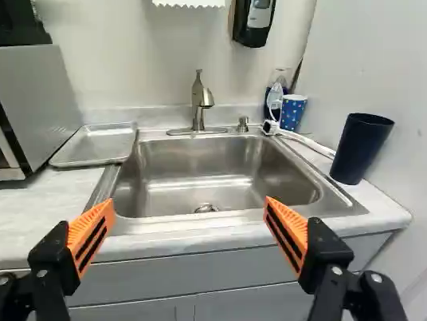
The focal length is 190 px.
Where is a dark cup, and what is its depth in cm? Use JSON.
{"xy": [360, 148], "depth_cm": 44.1}
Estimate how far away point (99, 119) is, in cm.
81.6
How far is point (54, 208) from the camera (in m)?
0.430
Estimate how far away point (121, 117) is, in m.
0.822
